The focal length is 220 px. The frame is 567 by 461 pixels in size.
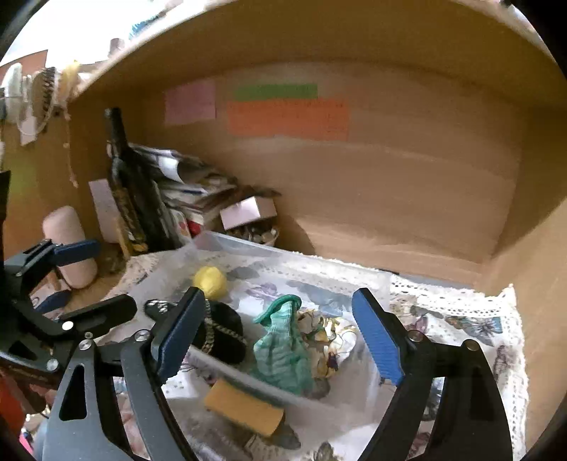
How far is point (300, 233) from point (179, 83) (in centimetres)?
40.0

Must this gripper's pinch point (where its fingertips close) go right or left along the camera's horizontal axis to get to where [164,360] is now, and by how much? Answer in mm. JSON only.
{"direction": "left", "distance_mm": 42}

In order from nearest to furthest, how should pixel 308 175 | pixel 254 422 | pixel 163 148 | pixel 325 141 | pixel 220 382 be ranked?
pixel 254 422 < pixel 220 382 < pixel 325 141 < pixel 308 175 < pixel 163 148

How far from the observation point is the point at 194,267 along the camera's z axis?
31.9 centimetres

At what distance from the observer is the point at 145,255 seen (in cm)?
29.3

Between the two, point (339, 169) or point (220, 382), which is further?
point (339, 169)

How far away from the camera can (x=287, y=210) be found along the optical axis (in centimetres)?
39.4

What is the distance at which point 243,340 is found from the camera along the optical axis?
20.5cm

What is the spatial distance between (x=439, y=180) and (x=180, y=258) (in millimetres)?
392

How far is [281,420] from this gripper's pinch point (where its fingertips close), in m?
0.12

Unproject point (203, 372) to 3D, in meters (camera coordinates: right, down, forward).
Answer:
(-0.081, 0.149, 0.193)

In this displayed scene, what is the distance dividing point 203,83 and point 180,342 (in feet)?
1.41

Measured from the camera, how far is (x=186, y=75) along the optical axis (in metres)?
0.28

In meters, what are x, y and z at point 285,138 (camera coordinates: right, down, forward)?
(0.011, -0.157, 0.332)

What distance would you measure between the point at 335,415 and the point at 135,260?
0.34 meters

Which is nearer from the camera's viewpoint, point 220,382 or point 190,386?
point 220,382

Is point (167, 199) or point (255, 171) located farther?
point (255, 171)

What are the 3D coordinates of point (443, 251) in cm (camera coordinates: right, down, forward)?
(29.0, 2.9, 30.3)

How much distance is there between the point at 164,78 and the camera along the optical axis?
0.27 meters

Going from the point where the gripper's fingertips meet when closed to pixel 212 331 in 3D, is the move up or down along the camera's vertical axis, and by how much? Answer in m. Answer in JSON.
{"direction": "down", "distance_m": 0.051}

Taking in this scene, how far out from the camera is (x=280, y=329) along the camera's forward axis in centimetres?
19.5

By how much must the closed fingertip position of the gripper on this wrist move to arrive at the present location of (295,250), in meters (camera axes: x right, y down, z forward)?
(0.032, -0.007, 0.296)

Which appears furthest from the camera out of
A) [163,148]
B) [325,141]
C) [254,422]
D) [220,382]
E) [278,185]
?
[163,148]

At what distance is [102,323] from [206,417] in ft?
0.48

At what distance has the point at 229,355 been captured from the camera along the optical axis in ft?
0.62

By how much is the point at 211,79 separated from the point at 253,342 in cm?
43.3

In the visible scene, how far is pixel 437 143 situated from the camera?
0.773 ft
